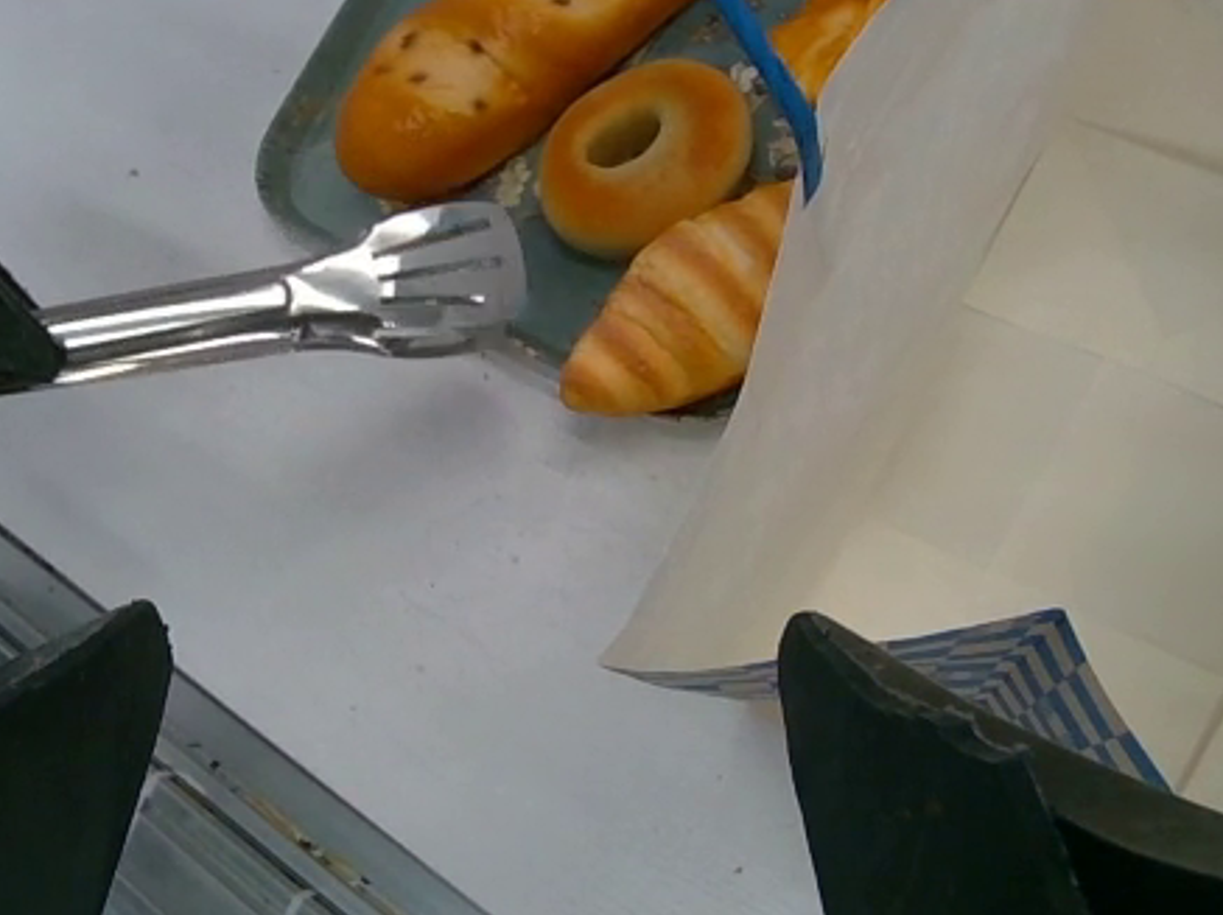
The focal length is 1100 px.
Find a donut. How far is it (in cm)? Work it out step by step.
Position in the image: (645, 152)
Endpoints: (544, 214), (743, 94)
Apparent size = sqrt((743 - 544)**2 + (214 - 94)**2) = 232 px
Actual size ~ 9.9 cm
Depth = focal length * actual size / apparent size = 1100 * 9.9 / 232 = 46.9 cm
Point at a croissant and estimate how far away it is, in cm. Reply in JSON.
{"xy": [675, 298], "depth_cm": 43.4}
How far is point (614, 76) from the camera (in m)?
0.491
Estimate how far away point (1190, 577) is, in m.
0.401
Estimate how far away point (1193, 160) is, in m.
0.429
